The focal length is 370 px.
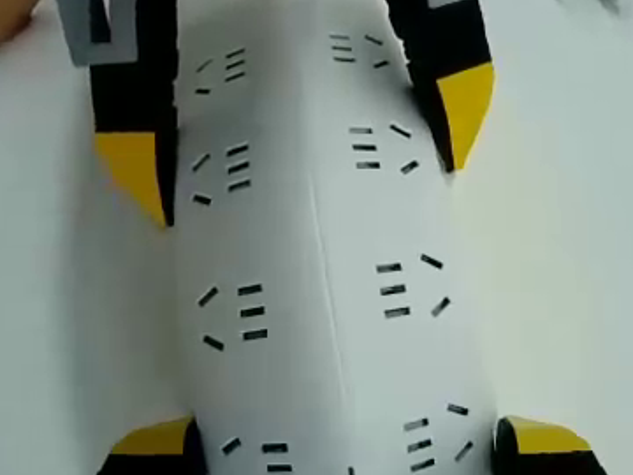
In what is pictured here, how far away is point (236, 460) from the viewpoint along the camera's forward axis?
0.095m

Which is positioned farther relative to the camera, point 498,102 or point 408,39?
point 498,102

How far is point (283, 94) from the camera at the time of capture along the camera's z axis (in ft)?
0.397

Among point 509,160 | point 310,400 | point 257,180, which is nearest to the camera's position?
point 310,400

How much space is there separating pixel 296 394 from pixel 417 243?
57 mm

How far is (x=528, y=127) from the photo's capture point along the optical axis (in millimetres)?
150

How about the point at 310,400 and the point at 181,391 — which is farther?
the point at 181,391

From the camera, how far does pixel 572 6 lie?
178mm

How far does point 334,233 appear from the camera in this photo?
0.107 metres

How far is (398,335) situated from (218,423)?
2.37 inches

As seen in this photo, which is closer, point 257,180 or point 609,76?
point 257,180

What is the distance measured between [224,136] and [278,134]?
2.0 cm

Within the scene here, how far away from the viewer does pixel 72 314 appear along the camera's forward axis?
0.137 meters

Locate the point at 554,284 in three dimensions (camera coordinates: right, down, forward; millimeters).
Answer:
(98, 18, 130)

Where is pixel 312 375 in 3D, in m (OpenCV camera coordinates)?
(-0.002, 0.037, 0.096)

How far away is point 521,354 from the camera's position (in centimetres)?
12.3

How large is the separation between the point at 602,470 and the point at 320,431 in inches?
2.95

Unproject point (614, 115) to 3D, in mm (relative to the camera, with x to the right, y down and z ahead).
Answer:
(165, -74, 152)

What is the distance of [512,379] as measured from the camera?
121 mm

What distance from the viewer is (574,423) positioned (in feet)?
0.369

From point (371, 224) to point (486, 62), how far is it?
6.5 cm

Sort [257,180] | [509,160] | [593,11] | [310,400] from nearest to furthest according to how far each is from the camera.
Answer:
[310,400] → [257,180] → [509,160] → [593,11]

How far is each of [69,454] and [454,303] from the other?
17.6 centimetres
